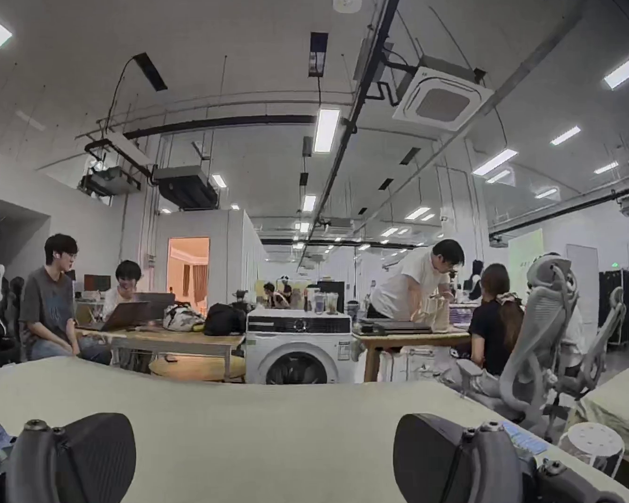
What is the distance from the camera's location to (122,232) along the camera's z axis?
5186 millimetres

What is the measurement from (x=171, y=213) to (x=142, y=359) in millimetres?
5455

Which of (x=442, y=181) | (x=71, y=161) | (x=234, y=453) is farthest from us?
(x=442, y=181)

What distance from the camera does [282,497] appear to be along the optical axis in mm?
339

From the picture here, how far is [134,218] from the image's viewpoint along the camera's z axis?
17.496 feet

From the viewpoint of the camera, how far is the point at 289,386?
1042mm

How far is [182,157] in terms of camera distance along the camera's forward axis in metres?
6.588

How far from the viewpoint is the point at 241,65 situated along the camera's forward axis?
4.292m

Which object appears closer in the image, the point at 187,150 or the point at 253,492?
the point at 253,492

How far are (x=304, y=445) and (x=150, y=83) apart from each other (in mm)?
6275

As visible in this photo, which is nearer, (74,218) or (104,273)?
(74,218)

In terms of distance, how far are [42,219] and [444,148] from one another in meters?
8.306

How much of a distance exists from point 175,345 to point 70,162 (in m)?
6.737

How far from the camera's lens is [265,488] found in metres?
0.359

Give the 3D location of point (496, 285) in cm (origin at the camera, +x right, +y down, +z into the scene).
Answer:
(105.4, 15.0, 132.2)

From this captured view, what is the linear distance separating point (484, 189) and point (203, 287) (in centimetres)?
795.2

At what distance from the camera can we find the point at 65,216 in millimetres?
3555

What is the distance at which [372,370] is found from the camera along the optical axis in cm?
144.3

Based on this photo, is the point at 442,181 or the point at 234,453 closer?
the point at 234,453

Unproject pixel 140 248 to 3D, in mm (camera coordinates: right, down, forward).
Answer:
(-3985, -180, 5294)

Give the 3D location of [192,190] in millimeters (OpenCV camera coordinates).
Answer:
(-2575, -1395, 5294)

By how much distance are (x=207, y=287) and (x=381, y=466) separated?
20.134ft

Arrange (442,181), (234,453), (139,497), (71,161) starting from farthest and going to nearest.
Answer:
(442,181) → (71,161) → (234,453) → (139,497)
